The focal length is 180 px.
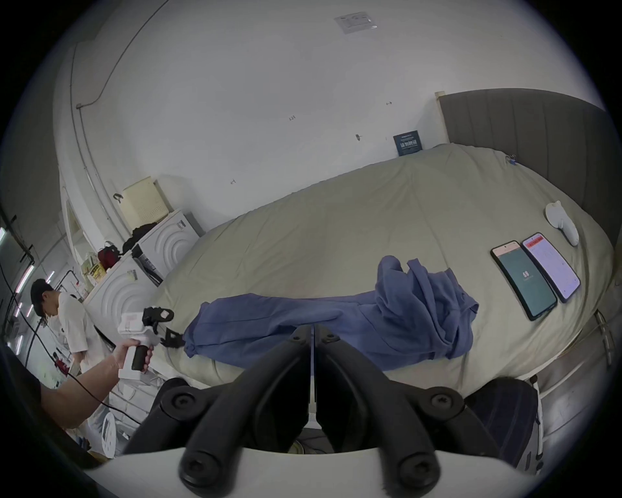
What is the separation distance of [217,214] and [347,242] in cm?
142.7

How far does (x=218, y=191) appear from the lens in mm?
1370

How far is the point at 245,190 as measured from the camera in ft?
4.358

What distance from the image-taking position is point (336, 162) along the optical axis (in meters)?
1.118

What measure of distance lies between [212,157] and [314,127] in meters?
0.821

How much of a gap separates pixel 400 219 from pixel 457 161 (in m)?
0.465

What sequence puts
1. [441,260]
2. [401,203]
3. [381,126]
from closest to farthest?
[441,260] → [401,203] → [381,126]

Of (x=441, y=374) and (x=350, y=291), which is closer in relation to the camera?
(x=441, y=374)

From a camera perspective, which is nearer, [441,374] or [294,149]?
[441,374]

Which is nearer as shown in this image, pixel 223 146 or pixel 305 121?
pixel 305 121

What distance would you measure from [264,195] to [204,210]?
666 mm

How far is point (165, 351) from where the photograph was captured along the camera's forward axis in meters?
0.414

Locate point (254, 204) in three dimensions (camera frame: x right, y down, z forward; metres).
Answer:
(-0.447, -0.356, 1.387)

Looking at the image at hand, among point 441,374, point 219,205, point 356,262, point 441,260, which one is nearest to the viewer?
point 441,374

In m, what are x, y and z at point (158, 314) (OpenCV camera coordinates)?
(-0.373, 0.161, 0.329)

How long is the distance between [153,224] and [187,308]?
1232 millimetres

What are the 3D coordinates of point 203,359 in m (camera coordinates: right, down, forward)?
(-0.256, 0.260, 0.336)

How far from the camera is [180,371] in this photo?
1.163 feet

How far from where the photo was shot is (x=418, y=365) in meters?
0.181

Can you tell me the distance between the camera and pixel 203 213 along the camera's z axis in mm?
1527

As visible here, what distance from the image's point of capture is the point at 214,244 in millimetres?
1027

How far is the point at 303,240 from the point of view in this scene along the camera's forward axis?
22.50 inches

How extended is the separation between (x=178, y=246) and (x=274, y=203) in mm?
946
